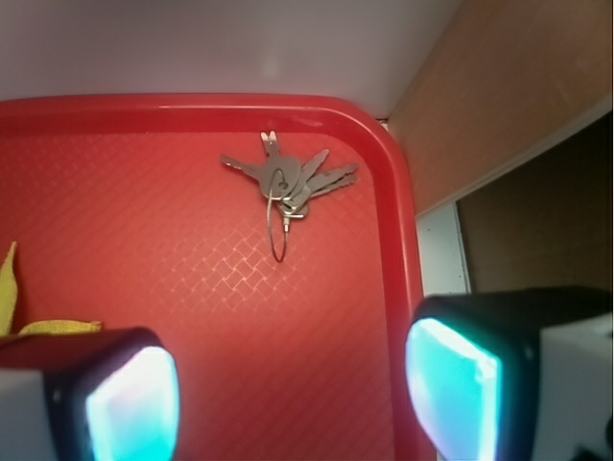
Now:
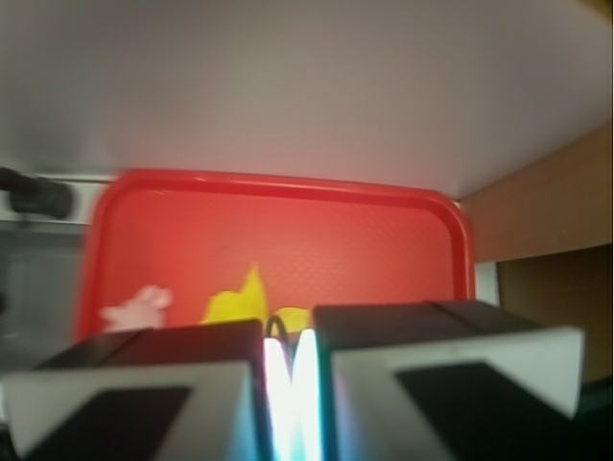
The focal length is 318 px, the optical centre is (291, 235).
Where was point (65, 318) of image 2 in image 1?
out of view
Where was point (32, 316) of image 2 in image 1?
out of view
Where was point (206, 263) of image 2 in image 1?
out of view
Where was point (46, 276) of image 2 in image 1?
out of view
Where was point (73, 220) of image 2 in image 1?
out of view
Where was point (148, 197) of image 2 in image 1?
out of view
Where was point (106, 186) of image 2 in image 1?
out of view
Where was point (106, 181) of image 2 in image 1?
out of view
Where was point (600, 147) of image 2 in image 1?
out of view
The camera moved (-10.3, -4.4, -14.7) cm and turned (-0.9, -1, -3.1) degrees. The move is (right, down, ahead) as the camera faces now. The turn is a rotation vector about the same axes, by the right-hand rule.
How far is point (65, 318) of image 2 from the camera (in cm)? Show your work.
Match in image 1: out of view, so can't triangulate
Depth by eye ≈ 30.9 cm
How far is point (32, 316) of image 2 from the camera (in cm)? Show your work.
Match in image 1: out of view, so can't triangulate
Depth by eye ≈ 30.5 cm
